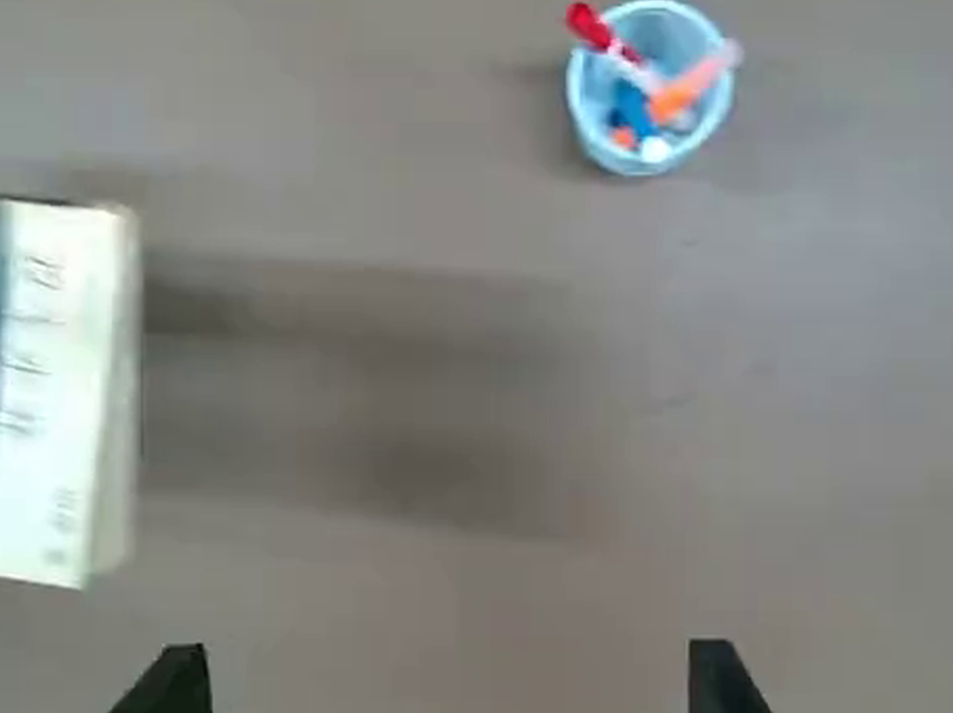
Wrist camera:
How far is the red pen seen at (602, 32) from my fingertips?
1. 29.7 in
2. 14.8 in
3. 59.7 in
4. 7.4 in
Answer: 2
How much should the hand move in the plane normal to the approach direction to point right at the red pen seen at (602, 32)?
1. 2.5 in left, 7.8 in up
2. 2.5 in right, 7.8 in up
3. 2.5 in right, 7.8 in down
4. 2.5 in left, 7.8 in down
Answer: 2
